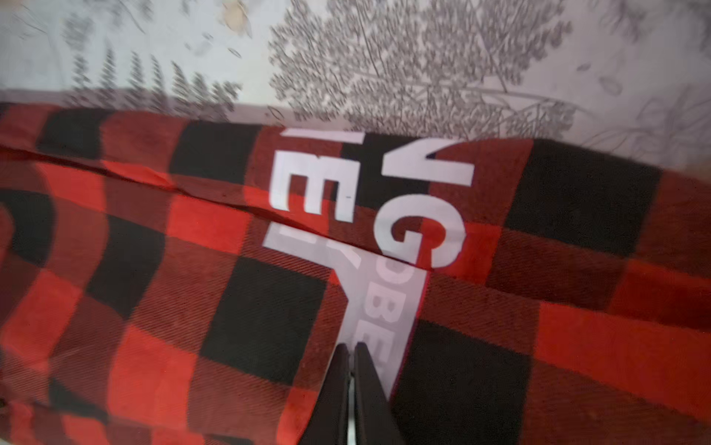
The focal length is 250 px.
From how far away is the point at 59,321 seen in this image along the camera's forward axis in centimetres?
12.0

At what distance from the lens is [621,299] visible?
8.1 centimetres

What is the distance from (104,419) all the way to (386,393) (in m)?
0.134

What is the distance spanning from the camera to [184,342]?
0.102 meters

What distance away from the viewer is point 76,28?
138 mm

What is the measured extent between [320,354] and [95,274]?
119 mm

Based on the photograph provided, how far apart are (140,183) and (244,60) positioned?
0.245ft

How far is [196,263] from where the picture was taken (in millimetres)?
109

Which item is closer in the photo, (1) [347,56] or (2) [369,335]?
(2) [369,335]

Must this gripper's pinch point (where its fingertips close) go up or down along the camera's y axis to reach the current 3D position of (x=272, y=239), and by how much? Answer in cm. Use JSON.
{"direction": "up", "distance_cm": 4.2}

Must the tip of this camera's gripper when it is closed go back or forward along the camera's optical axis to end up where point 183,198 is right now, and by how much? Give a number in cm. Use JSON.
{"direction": "forward", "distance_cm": 1.9}

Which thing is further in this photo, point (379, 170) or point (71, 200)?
point (71, 200)

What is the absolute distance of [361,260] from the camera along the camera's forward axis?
3.77 inches

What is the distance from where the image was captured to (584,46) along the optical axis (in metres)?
0.092

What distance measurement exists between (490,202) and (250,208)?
9.7 cm

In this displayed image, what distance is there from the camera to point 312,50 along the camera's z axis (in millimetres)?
113

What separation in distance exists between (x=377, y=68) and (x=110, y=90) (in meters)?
0.151

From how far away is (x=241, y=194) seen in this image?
0.107m

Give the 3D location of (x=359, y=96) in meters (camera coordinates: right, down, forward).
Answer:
(0.003, -0.051, 0.112)

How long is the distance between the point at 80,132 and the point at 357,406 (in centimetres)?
16.6

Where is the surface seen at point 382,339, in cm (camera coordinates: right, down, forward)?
(1.1, 4.0, 8.7)

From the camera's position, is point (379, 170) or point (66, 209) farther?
point (66, 209)

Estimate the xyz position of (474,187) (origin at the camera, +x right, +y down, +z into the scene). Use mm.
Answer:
(46, -10, 93)

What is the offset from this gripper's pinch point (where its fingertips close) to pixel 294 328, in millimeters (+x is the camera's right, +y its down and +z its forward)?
(-21, -10, 1)

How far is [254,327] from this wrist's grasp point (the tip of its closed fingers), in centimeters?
3.8
